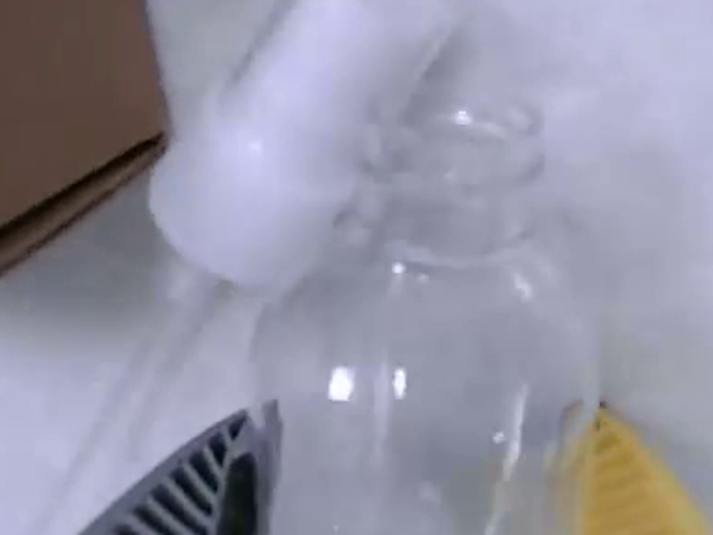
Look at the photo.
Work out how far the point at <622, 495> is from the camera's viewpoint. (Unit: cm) 12 cm
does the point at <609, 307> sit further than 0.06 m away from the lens Yes
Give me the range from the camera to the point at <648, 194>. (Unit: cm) 11 cm
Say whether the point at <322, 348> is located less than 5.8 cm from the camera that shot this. No
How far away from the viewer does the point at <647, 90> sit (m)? 0.10 m
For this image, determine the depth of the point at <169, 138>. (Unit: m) 0.13 m
